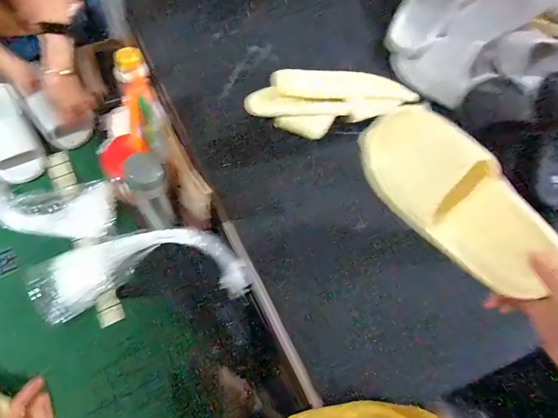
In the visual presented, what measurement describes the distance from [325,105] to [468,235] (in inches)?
13.26

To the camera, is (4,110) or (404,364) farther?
(4,110)

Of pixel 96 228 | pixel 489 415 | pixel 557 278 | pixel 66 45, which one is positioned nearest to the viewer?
pixel 557 278

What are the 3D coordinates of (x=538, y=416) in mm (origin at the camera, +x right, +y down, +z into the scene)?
(266, 217, 431)

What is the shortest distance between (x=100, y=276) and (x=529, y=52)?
947mm

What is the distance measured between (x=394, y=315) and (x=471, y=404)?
0.126 m

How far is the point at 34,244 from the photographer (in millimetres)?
680

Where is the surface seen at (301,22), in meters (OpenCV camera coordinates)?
(0.042, -0.406, 0.831)

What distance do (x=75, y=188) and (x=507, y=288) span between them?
738mm

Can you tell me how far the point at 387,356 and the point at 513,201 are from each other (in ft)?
0.847

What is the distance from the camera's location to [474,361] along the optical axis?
1.555 ft

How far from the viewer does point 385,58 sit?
2.676ft

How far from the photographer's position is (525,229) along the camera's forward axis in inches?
16.39

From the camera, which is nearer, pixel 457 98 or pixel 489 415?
pixel 489 415

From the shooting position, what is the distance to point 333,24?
0.820 meters

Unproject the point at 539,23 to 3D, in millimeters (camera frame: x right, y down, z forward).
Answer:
(488, -355, 794)

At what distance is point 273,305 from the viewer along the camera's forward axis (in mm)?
599

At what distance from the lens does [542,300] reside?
1.383 ft

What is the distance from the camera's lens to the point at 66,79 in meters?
0.717

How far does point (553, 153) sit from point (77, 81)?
89.7 cm

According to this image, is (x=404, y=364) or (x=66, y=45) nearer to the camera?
(x=404, y=364)

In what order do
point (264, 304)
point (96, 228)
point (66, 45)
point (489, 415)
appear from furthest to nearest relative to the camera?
1. point (96, 228)
2. point (66, 45)
3. point (264, 304)
4. point (489, 415)

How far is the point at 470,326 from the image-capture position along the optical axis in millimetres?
479
